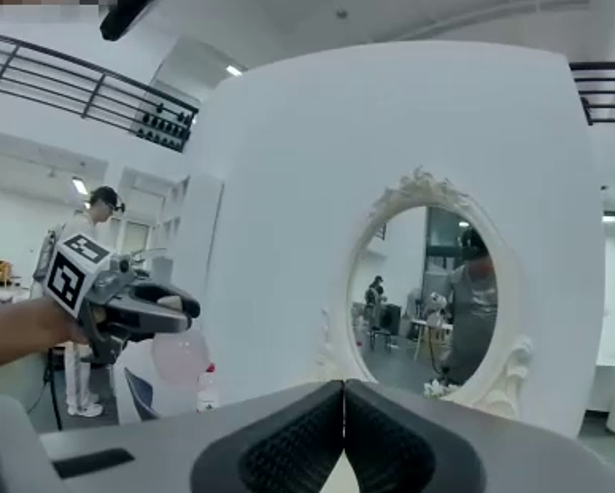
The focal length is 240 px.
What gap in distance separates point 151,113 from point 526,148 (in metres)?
4.627

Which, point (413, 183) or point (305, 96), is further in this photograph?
point (305, 96)

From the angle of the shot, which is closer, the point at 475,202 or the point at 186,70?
the point at 475,202

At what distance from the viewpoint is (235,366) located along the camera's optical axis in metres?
1.208

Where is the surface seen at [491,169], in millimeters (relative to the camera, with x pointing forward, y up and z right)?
(499, 210, 461)

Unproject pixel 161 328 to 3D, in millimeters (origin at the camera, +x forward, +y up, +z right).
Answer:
(262, -93, -176)

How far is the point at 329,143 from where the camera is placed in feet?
3.225

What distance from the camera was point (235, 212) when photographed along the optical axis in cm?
152.1

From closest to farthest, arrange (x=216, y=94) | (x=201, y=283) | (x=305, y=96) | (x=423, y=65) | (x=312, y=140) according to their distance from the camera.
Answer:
(x=423, y=65) < (x=312, y=140) < (x=305, y=96) < (x=201, y=283) < (x=216, y=94)

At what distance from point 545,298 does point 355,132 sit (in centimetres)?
83.0

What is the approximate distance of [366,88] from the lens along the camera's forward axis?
2.971ft

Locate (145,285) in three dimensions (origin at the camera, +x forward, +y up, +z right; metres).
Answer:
(0.316, -0.051, -0.232)

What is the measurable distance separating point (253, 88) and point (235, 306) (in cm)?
181.1

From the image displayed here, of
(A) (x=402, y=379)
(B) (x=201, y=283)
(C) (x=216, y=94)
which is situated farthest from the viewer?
(C) (x=216, y=94)

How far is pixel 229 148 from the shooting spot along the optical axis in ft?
6.283

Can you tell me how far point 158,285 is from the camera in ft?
1.065

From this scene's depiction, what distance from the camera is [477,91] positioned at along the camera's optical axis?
1.834 ft

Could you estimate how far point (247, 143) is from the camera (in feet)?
5.440

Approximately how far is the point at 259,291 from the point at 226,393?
2.318 feet

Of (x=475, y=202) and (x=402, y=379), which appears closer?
(x=475, y=202)

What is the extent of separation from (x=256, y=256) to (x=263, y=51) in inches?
196.62

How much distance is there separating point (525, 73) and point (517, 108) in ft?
0.496

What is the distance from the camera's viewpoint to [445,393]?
470mm
